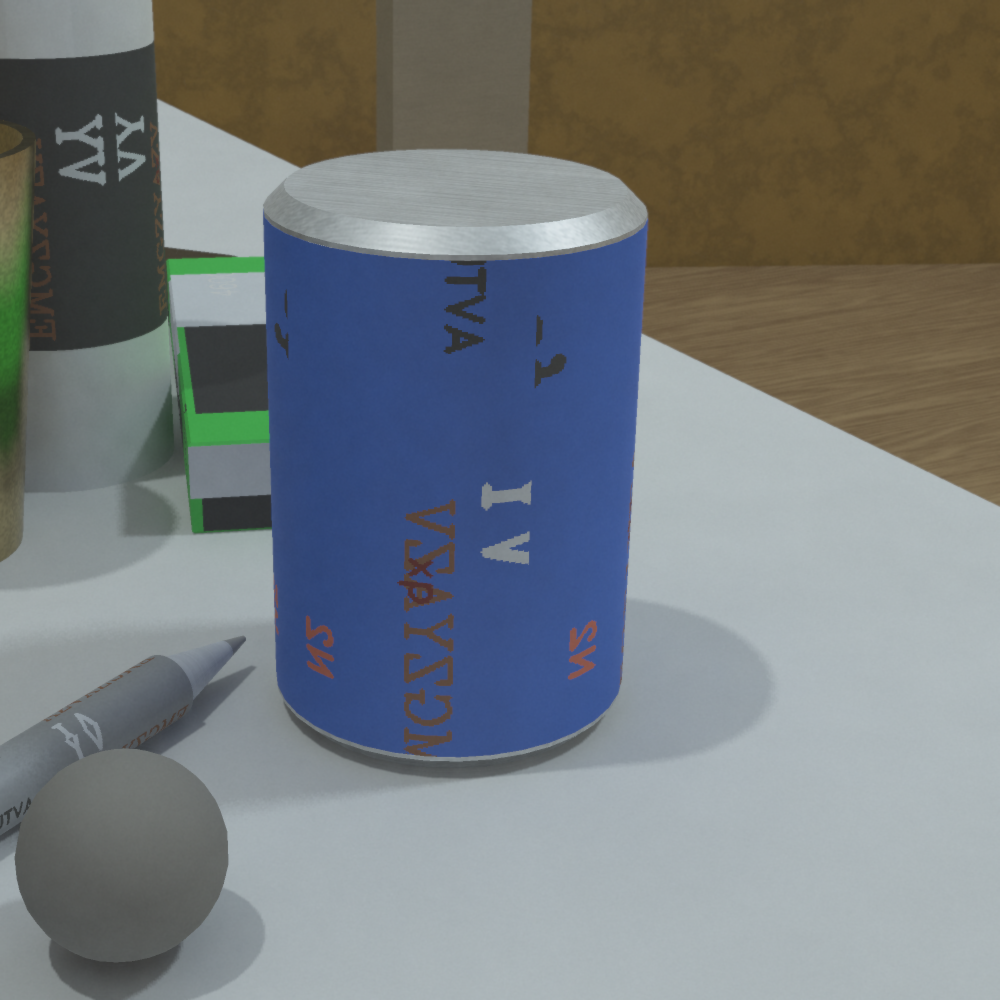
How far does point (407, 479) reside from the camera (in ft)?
1.073

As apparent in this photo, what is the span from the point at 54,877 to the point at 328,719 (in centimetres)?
8.6

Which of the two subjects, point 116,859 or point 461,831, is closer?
point 116,859

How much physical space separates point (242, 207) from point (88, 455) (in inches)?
12.78

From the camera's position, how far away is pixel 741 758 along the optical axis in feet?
1.184

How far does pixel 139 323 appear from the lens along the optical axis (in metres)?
0.477

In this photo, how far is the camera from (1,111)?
1.445 ft

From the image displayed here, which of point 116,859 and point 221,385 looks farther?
point 221,385

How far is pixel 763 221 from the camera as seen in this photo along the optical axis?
148.10 inches

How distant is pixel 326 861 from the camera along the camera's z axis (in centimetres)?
32.4

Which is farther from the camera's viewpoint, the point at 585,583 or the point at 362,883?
the point at 585,583

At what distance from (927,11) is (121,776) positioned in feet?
11.902

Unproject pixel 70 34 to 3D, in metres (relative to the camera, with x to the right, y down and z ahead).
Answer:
(-0.106, -0.114, 0.437)

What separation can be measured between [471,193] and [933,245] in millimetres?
3652

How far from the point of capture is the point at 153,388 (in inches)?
19.22

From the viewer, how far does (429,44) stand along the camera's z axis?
275.0 centimetres

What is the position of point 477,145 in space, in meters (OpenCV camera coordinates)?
(-0.036, -0.569, 2.854)

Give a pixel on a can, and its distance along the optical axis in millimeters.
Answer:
(452, 448), 324 millimeters
